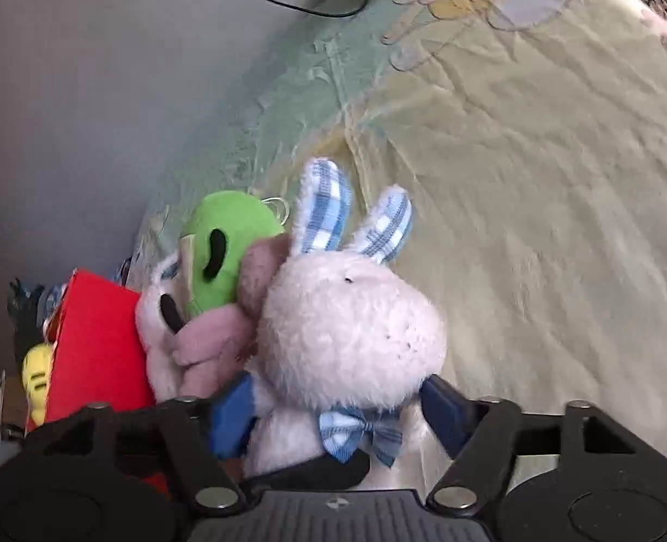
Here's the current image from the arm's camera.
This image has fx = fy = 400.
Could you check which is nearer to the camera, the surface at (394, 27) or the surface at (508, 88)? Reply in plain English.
The surface at (508, 88) sits closer.
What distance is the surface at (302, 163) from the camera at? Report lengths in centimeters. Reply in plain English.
Somewhere near 32.9 cm.
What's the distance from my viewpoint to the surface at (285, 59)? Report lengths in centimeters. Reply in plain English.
I'd say 47.5 cm.
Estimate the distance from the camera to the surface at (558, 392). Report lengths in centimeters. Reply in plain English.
12.7 cm, roughly.
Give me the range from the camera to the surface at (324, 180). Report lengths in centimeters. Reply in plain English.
The surface at (324, 180) sits about 14.6 cm away.
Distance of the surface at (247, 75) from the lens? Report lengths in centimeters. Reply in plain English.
56.8 cm, roughly.
